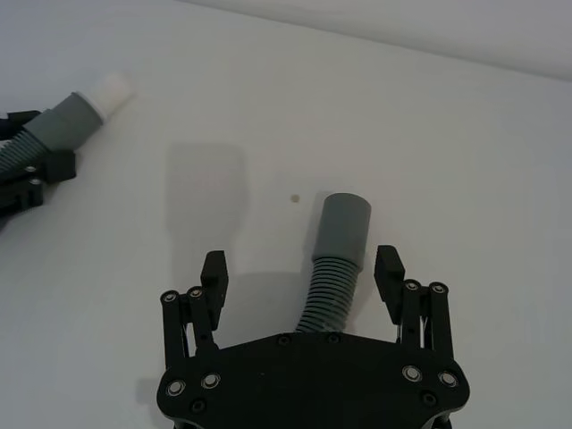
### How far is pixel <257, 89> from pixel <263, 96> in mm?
7

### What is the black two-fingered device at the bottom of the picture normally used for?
It is used for grasping and holding objects.

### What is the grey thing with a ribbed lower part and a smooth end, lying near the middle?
A flexible corrugated hose

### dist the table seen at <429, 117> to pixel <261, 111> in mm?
121

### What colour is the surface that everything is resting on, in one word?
White

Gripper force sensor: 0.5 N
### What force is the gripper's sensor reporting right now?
0.5 N

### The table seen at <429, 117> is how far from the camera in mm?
253

